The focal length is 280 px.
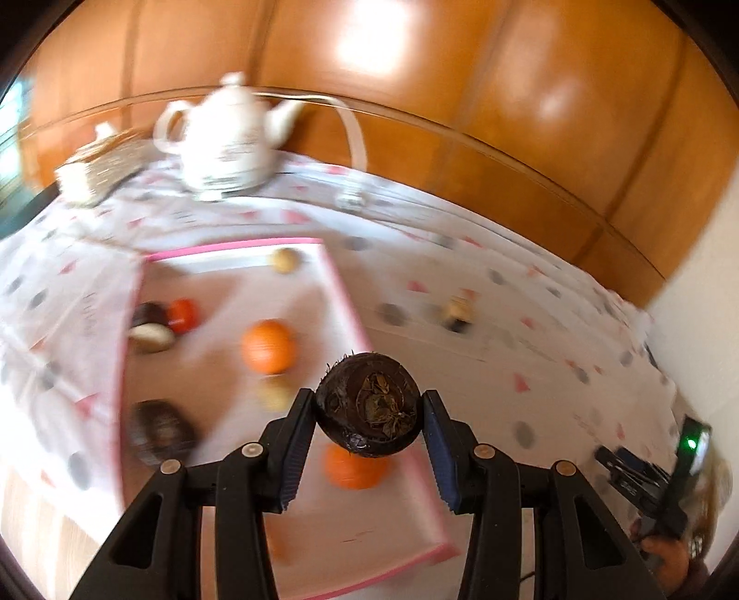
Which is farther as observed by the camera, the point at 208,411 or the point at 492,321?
the point at 492,321

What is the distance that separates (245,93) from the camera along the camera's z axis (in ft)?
0.912

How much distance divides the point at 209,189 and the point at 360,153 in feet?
0.867

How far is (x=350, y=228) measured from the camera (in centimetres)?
35.7

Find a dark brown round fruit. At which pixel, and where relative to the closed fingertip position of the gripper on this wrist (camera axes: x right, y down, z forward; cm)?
(368, 405), offset (0.1, -0.4, -2.9)

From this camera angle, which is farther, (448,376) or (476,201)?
(476,201)

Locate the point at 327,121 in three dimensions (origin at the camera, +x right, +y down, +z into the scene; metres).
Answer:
(-0.068, -0.345, 0.400)

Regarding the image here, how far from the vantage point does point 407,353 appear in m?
0.257

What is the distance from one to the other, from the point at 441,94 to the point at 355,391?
1.565 ft

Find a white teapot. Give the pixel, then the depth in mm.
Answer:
(226, 138), 290 mm

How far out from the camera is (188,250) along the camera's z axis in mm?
236

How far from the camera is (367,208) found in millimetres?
421

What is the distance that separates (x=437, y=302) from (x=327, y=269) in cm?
13.5

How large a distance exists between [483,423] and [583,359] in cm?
26.1

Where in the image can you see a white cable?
(353, 134)

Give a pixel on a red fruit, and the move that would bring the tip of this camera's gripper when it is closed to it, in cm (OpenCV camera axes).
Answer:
(184,315), offset (-14.5, -4.0, 6.1)

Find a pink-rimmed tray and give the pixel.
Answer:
(343, 295)

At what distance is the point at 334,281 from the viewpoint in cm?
25.1

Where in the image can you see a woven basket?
(99,168)

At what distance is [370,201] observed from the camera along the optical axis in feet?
1.443

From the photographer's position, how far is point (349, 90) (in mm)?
354

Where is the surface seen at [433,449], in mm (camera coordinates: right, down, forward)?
(23, 45, 90)
